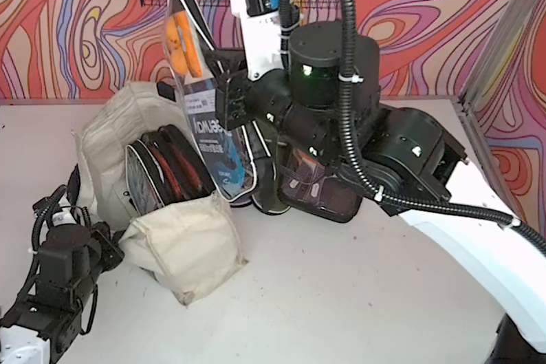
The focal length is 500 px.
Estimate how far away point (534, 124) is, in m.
1.023
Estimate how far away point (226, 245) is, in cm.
84.4
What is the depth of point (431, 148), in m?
0.416
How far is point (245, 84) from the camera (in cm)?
49.9
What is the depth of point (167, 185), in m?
0.889
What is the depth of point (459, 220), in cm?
40.6
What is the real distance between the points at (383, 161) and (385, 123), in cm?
5.4
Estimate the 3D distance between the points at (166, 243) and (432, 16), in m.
0.773
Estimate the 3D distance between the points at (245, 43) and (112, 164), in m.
0.595
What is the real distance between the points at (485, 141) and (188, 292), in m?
0.820
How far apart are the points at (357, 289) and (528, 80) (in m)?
0.572
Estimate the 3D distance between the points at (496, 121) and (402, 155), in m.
0.921
